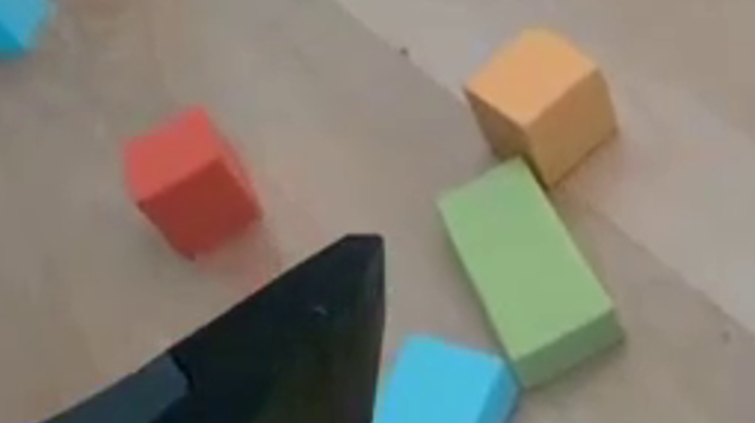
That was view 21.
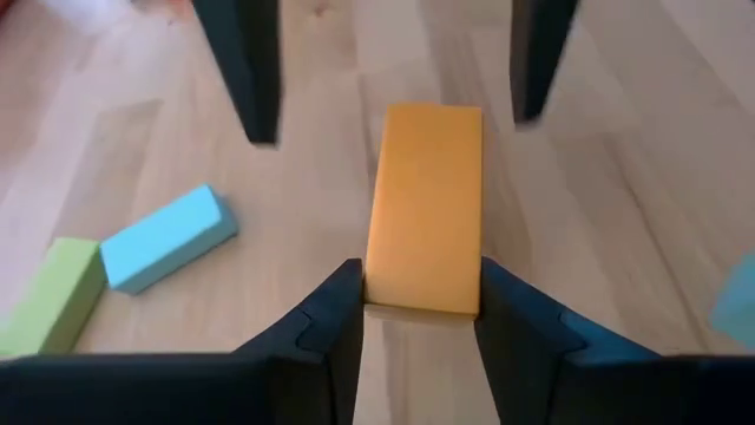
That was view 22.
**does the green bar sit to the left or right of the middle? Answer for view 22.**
left

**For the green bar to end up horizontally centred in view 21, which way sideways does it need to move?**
left

